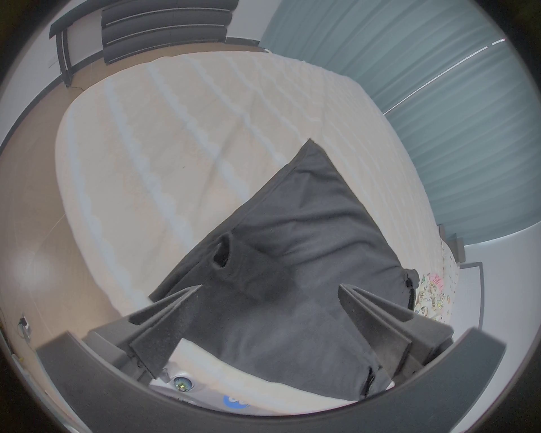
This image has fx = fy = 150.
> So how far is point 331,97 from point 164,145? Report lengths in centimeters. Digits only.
49.7
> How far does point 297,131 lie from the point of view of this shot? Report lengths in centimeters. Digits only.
23.7
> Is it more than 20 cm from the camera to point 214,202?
nope
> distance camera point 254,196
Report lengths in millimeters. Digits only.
165
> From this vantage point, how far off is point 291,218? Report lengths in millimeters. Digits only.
170
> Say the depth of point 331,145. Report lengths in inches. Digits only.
10.6
